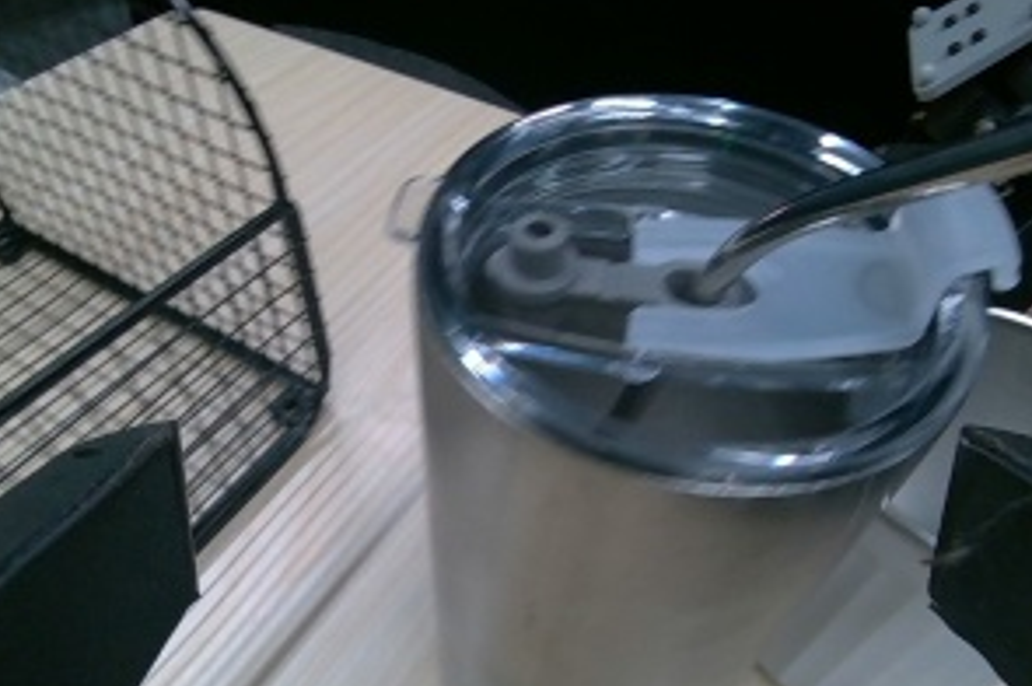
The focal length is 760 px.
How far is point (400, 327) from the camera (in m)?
0.337
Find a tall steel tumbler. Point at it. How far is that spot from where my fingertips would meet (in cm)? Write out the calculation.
Where the fingertips would meet: at (557, 460), depth ≈ 11.4 cm
Tall steel tumbler: at (603, 540), depth ≈ 11.0 cm
Forward = object depth − fingertip depth = 11.0 − 11.4 = -0.4 cm
Right of the fingertips ≈ 0.6 cm
Down from the fingertips ≈ 1.1 cm
Distance = √(forward² + right² + down²) = √((-0.4)² + 0.6² + 1.1²) = 1.3 cm
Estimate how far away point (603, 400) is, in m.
0.112
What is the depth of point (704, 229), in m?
0.132
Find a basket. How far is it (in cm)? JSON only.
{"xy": [33, 271], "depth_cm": 35.0}
